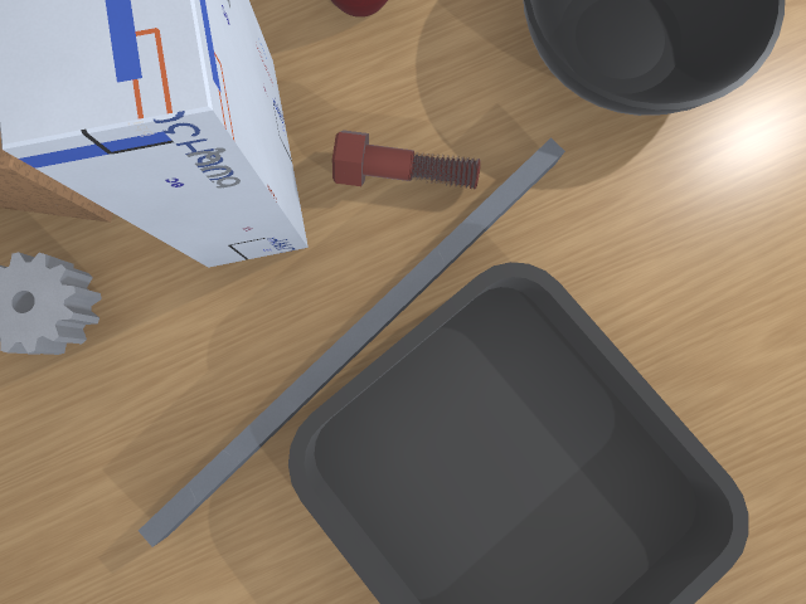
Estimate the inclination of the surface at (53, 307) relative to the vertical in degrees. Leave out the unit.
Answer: 90
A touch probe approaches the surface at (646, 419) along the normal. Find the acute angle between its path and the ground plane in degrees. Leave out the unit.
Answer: 0
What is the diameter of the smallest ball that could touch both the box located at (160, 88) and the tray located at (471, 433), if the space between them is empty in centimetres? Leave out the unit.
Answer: 6.9
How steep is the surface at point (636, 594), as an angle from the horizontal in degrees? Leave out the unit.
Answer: 90
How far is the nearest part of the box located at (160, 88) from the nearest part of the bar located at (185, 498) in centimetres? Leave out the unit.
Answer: 4.8
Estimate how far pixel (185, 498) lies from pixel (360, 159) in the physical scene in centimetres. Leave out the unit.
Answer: 17.8
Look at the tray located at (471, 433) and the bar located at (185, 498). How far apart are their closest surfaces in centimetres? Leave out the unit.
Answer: 0.7
